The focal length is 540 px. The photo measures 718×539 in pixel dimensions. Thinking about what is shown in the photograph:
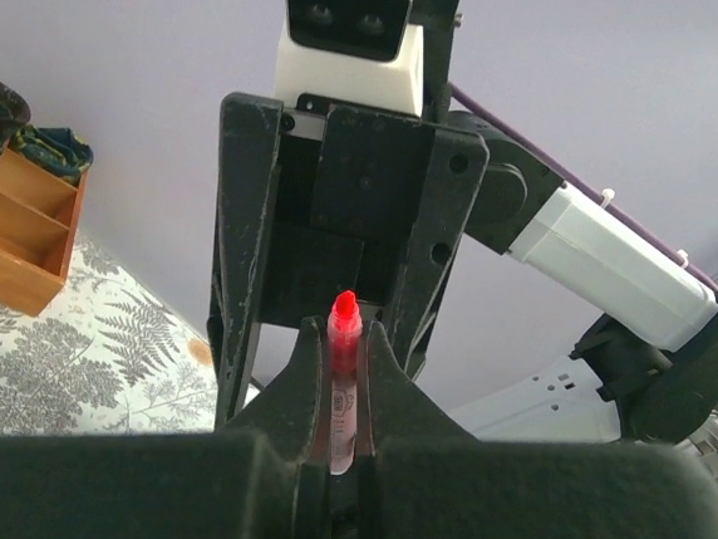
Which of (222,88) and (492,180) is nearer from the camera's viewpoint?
(492,180)

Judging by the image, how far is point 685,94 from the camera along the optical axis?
2.167 feet

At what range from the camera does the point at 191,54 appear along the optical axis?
2.172 feet

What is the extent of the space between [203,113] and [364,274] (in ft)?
1.751

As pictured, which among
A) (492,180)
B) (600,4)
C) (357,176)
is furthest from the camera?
(600,4)

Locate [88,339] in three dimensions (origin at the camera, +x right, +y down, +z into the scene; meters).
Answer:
(-0.267, 0.069, 0.530)

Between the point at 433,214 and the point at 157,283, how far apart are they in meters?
0.583

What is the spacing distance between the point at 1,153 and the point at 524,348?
677 millimetres

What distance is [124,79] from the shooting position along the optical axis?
672mm

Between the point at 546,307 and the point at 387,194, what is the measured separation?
59.7 cm

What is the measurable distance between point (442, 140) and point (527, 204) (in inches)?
5.25

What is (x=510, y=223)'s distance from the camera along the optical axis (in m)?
0.313

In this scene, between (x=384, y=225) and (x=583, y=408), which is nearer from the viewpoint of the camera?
(x=384, y=225)

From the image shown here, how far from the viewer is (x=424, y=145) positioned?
0.664ft

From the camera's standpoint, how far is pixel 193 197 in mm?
710

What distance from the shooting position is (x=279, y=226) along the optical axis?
0.220 meters

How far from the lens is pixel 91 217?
68.4cm

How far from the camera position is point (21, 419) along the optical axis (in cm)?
41.3

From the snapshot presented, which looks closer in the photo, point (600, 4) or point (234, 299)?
point (234, 299)

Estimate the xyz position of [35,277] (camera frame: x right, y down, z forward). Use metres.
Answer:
(-0.284, 0.007, 0.471)

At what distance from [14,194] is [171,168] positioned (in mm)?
191

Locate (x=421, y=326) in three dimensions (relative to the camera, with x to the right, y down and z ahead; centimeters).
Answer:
(2.2, 2.0, 19.5)

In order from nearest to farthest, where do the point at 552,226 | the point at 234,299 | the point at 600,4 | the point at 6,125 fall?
the point at 234,299 < the point at 552,226 < the point at 6,125 < the point at 600,4
